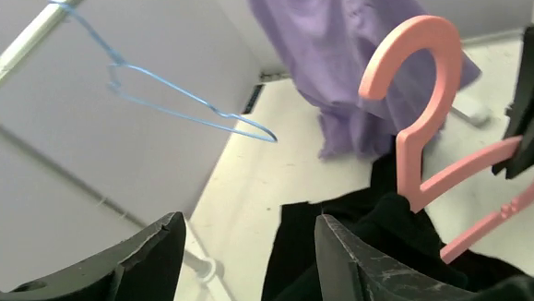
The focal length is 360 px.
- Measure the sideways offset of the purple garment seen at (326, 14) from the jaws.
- 8.8 cm to the right.
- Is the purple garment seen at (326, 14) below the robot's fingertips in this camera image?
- No.
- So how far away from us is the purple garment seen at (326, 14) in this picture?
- Approximately 46.7 cm.
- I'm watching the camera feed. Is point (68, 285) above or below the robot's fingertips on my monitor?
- Below.
